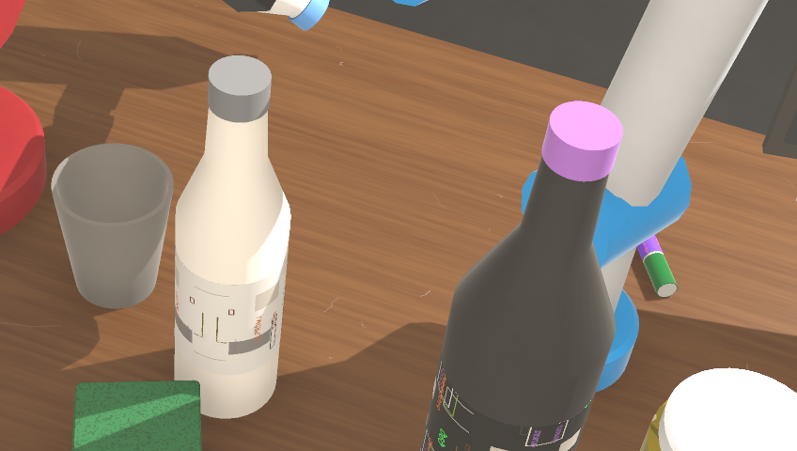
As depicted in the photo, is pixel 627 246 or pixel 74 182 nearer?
pixel 627 246

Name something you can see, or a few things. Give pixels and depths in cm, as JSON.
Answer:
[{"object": "cup", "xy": [114, 195], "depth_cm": 87.0}]

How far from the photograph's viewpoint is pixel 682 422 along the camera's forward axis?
2.198 ft

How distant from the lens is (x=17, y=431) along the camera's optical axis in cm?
79.5

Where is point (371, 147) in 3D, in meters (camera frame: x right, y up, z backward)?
(-0.019, 0.055, -0.997)

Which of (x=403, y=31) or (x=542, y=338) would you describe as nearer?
(x=542, y=338)

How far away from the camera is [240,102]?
66.9cm

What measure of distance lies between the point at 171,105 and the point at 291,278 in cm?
18.2

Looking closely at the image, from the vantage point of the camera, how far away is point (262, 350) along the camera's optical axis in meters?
0.788

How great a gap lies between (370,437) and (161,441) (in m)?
0.127

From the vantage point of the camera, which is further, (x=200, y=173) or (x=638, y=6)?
(x=638, y=6)

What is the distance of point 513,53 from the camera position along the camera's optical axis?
2.200 metres

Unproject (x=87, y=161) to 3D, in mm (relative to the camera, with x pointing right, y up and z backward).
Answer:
(-185, 38, -846)

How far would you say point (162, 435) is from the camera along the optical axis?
2.498 feet

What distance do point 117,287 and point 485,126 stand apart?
31.2 cm

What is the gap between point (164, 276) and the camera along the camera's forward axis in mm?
889

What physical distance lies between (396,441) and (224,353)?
118 mm

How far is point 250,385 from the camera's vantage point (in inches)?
31.62
